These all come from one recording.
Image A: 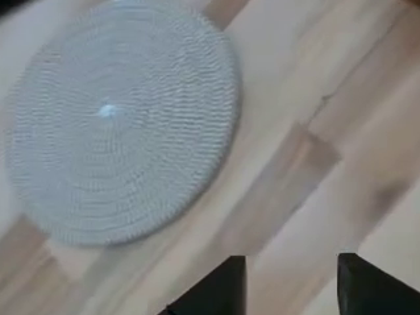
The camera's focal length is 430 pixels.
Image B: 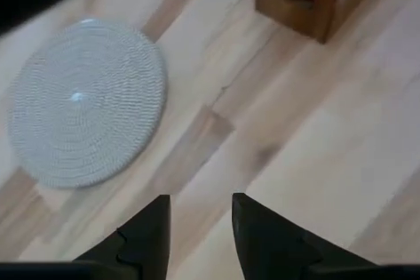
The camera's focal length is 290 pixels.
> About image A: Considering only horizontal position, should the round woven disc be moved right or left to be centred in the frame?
Right
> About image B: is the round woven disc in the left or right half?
Left
